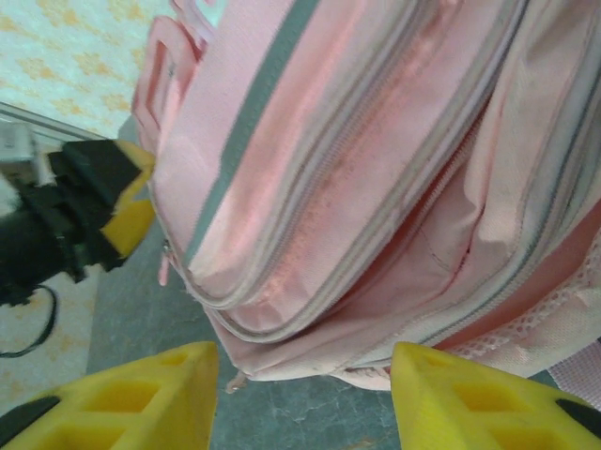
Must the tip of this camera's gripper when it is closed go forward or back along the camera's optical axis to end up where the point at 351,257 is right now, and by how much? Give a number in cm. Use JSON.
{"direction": "forward", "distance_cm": 6.5}

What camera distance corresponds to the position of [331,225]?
162mm

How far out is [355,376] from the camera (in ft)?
0.548

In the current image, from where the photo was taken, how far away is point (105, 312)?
588 millimetres

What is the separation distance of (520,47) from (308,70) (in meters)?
0.082

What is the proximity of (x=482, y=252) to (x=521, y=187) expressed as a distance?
0.082ft

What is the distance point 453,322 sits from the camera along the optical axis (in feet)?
0.435

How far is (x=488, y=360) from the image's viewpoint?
127 millimetres

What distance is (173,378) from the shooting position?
0.233ft

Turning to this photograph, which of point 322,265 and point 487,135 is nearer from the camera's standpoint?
point 487,135

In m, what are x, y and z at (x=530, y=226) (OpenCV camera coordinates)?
(0.072, 0.001, 0.117)

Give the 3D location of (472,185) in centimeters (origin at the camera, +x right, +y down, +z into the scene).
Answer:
(5.9, -1.3, 12.9)

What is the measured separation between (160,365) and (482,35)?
0.135 meters

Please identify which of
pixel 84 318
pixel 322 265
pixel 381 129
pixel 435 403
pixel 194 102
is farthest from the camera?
pixel 84 318

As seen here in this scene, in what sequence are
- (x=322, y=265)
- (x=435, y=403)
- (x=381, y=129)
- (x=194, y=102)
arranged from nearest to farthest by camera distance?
(x=435, y=403)
(x=381, y=129)
(x=322, y=265)
(x=194, y=102)

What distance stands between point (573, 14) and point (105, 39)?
24.46 inches

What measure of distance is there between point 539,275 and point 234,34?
191mm

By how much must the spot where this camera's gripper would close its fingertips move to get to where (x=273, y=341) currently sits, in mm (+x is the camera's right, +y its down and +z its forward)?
(-17, 29, 101)

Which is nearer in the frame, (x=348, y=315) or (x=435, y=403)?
(x=435, y=403)

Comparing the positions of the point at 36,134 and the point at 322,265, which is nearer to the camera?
the point at 322,265

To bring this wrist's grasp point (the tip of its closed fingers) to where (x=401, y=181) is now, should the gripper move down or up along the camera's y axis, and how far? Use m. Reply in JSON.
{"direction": "up", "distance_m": 0.051}

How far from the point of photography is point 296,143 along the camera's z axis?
160 millimetres

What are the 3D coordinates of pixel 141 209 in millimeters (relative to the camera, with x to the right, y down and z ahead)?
(-154, -12, 345)

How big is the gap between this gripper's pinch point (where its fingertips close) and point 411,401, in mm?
28

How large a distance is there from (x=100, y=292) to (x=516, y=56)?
68.0cm

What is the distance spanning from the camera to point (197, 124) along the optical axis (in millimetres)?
229

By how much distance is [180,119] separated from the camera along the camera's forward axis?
0.798 ft
